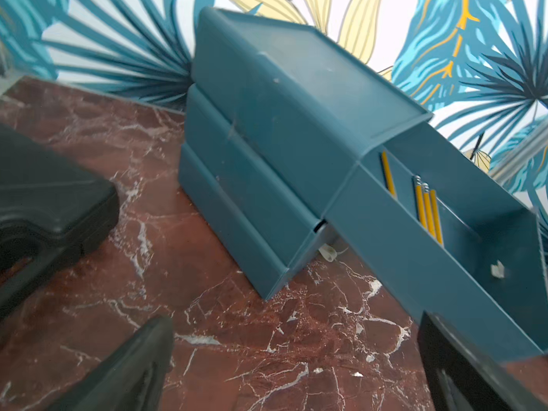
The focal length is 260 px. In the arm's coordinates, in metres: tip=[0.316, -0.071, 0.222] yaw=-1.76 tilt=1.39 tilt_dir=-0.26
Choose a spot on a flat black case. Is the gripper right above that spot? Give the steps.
Flat black case: at (4, 203)
Where the gripper would land: below the image
Error right in the image ≈ -0.203 m
Error up in the image ≈ 0.114 m
Image right, in the arm's axes = (cos(yaw), sin(yaw)) = (cos(-1.76), sin(-1.76)) = (-0.188, -0.982)
Image up, in the arm's axes = (-sin(yaw), cos(yaw)) = (0.982, -0.188)
Move = error right × image right + error up × image up = -0.203 × (-0.188, -0.982) + 0.114 × (0.982, -0.188) = (0.150, 0.178) m
Goal = tip + move = (0.316, -0.071) + (0.150, 0.178) = (0.466, 0.107) m
Distance to move = √(0.150² + 0.178²) = 0.233 m
Lined up (within 0.02 m)? 0.233 ≥ 0.02, so no
